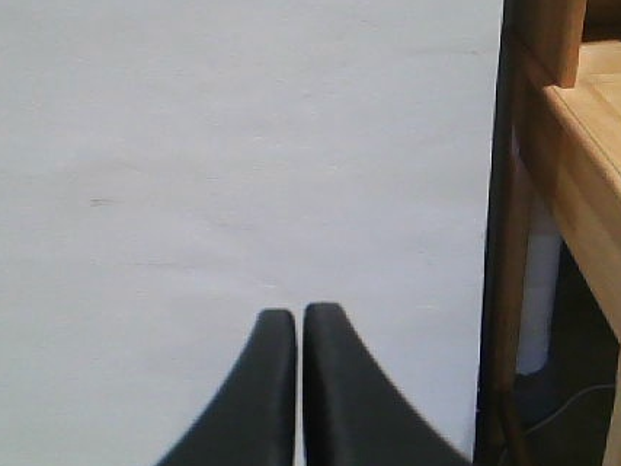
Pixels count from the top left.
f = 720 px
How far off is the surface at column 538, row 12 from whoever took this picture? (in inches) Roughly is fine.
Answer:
Around 31 inches.
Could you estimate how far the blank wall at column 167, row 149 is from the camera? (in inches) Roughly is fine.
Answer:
Around 31 inches.
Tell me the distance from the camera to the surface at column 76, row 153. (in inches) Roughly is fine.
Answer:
Around 31 inches.
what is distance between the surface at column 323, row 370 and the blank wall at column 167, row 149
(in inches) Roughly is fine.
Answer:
Around 28 inches.
